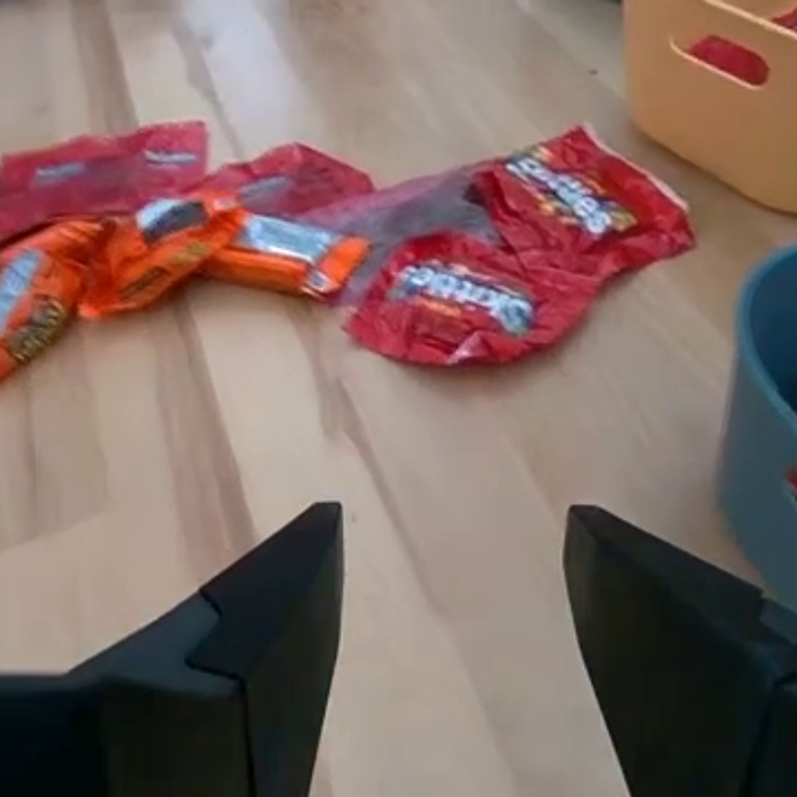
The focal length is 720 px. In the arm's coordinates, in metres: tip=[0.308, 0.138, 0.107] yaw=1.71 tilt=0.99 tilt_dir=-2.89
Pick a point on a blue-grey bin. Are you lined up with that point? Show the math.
Blue-grey bin: pixel (784, 534)
Spot straight below the gripper: (501, 705)
Gap right in the picture ≈ 0.078 m
Gap up in the picture ≈ 0.031 m
Picture right, in the arm's axes = (cos(yaw), sin(yaw)) = (cos(1.71), sin(1.71)) = (-0.139, 0.990)
Picture up, in the arm's axes = (-sin(yaw), cos(yaw)) = (-0.990, -0.139)
Move = gap right * picture right + gap up * picture up = 0.078 * (-0.139, 0.990) + 0.031 * (-0.990, -0.139) = (-0.042, 0.073) m
Target = tip + move = (0.308, 0.138) + (-0.042, 0.073) = (0.266, 0.211) m
Distance to move = sqrt((-0.042)^2 + 0.073^2) = 0.084 m
Lined up (within 0.02 m)? 0.084 >= 0.02, so no
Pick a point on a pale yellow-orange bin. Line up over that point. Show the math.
Pale yellow-orange bin: pixel (784, 111)
Spot straight below the gripper: (501, 705)
Gap right in the picture ≈ 0.124 m
Gap up in the picture ≈ 0.193 m
Picture right, in the arm's axes = (cos(yaw), sin(yaw)) = (cos(1.71), sin(1.71)) = (-0.139, 0.990)
Picture up, in the arm's axes = (-sin(yaw), cos(yaw)) = (-0.990, -0.139)
Move = gap right * picture right + gap up * picture up = 0.124 * (-0.139, 0.990) + 0.193 * (-0.990, -0.139) = (-0.208, 0.096) m
Target = tip + move = (0.308, 0.138) + (-0.208, 0.096) = (0.100, 0.234) m
Distance to move = sqrt((-0.208)^2 + 0.096^2) = 0.229 m
Lined up already (within 0.02 m)? 0.229 >= 0.02, so no
